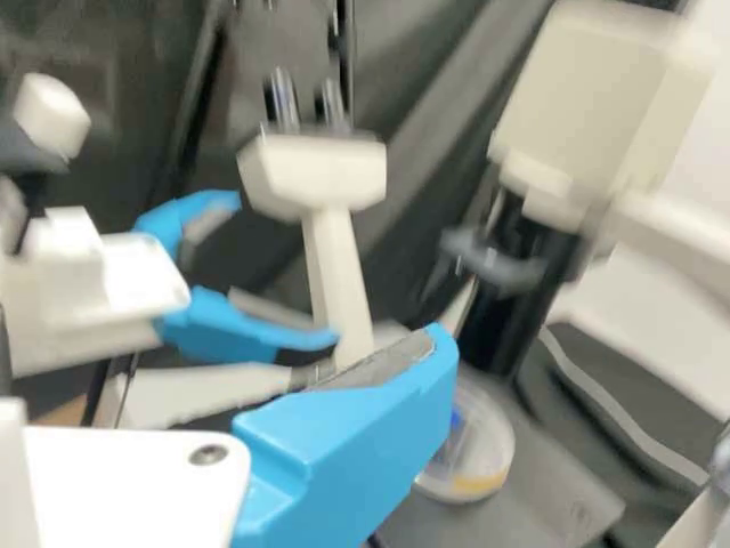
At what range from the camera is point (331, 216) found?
438 mm

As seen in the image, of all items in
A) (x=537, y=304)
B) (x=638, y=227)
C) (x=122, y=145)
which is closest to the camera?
(x=638, y=227)

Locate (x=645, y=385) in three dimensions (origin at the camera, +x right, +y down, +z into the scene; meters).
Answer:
(0.483, 0.197, 0.883)

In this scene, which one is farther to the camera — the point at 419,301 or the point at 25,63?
the point at 419,301

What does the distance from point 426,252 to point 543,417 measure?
26.08 inches

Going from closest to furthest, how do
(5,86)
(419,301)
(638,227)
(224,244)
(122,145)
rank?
1. (638,227)
2. (5,86)
3. (122,145)
4. (224,244)
5. (419,301)

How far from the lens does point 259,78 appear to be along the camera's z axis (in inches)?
31.16

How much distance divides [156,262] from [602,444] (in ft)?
2.138

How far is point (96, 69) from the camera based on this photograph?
0.676 m

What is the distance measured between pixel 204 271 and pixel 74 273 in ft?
2.569

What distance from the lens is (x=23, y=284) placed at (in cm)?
24.7

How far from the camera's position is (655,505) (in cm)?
62.2

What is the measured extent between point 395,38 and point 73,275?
74.8 centimetres

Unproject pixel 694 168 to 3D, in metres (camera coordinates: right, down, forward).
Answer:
(0.590, -0.191, 0.916)

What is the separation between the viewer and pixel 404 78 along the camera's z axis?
0.932m

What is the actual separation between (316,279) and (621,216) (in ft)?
0.884

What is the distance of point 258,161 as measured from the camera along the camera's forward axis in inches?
16.06

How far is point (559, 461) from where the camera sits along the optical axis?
0.372 meters

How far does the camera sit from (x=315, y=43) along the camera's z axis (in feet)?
2.643

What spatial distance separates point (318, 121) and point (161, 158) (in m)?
0.432

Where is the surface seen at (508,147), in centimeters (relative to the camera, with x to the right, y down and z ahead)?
(7.2, -6.5, 25.9)

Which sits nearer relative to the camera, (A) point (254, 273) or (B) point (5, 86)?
(B) point (5, 86)

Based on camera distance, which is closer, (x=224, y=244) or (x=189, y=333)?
(x=189, y=333)
